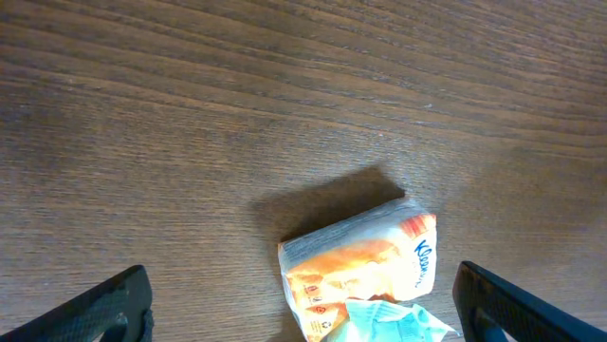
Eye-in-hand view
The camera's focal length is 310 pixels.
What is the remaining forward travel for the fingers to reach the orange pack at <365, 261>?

About 3.6 centimetres.

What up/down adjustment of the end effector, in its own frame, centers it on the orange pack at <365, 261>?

You'd move 2.5 centimetres down.

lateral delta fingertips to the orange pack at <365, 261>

My estimate is 2.9 centimetres to the right.

